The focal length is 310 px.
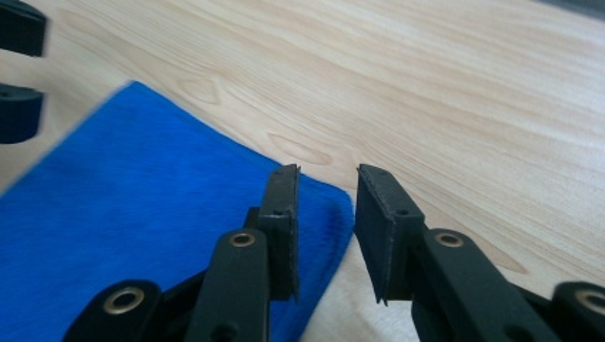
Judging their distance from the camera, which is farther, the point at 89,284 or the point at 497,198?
the point at 497,198

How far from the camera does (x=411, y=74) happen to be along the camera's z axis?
0.184m

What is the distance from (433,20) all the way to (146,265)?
0.223 metres

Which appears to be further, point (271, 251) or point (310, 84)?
point (310, 84)

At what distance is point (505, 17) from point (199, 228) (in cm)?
23.4

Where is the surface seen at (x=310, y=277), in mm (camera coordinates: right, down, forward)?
(4, 45, 131)

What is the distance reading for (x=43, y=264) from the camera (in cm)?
13.5

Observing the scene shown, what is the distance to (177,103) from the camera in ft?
0.589

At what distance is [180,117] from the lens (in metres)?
0.171

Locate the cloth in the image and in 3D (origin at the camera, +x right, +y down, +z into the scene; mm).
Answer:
[141, 200], at (-76, 14, 148)

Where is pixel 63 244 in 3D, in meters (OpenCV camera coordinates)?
(-0.107, 0.033, 0.139)

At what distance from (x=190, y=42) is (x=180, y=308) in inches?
7.39

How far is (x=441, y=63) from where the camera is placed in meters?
0.188

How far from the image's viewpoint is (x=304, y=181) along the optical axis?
0.149 meters

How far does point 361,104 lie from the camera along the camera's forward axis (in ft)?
0.574

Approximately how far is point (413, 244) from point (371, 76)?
136mm

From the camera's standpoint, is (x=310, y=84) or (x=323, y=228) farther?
(x=310, y=84)

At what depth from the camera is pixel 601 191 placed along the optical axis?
14.7 cm
